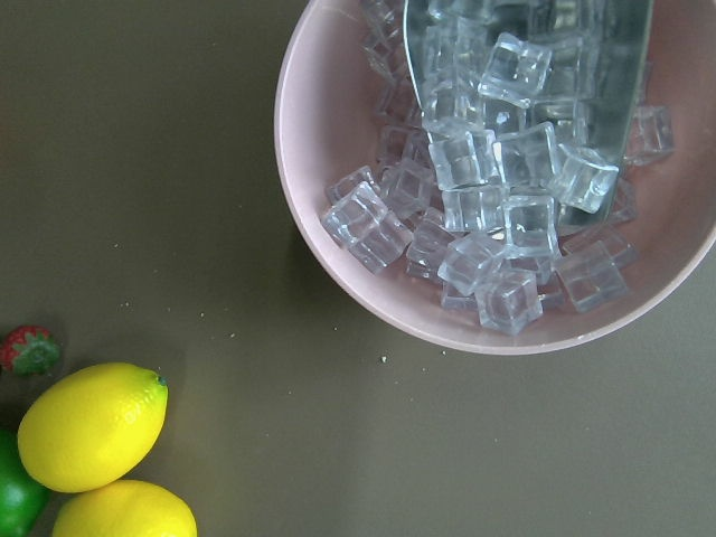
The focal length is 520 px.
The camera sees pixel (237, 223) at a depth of 33.6 cm.
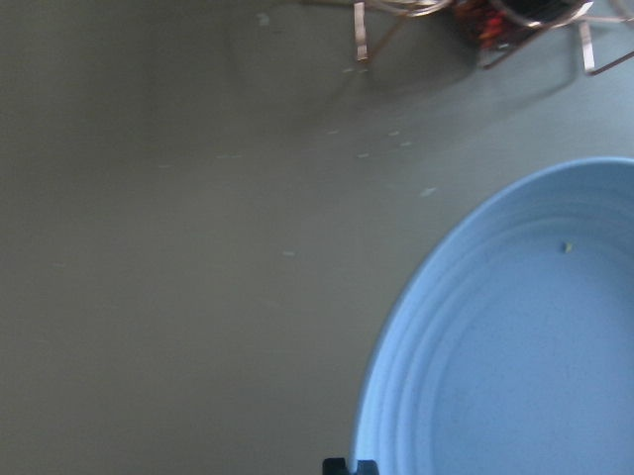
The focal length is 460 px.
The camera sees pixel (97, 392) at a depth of 22.8 cm.
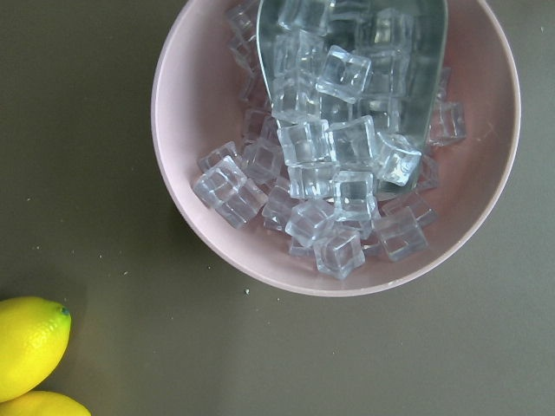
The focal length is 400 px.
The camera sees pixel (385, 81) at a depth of 22.6 cm.
